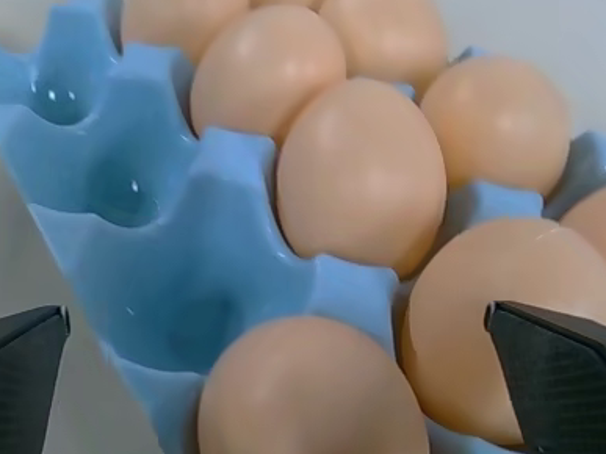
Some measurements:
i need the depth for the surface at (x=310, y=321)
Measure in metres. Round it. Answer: approx. 0.12 m
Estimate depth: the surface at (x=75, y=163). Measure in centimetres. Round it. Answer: approx. 17 cm
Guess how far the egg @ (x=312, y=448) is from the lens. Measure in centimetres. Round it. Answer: approx. 10 cm
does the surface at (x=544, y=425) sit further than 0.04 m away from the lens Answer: yes
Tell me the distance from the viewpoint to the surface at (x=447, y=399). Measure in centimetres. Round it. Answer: approx. 12 cm
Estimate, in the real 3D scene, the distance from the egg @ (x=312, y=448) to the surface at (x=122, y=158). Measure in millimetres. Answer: approx. 109 mm
